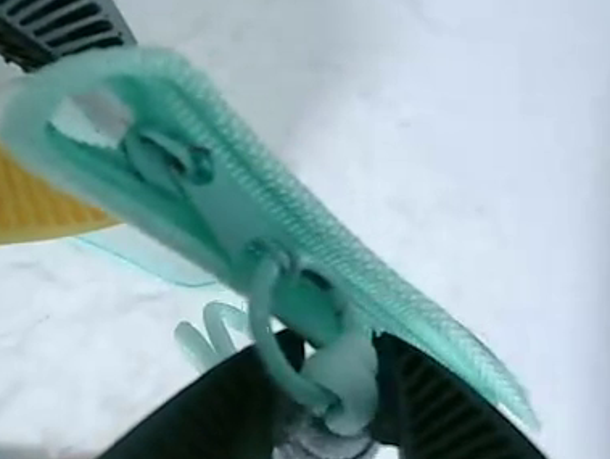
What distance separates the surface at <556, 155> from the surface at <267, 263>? 0.342 meters
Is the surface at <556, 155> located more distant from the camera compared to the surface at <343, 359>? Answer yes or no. Yes
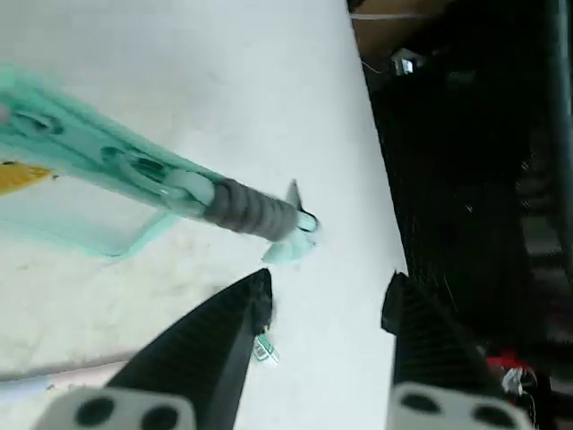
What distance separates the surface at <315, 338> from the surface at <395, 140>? 0.362 meters
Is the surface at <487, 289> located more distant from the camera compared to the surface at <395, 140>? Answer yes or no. No
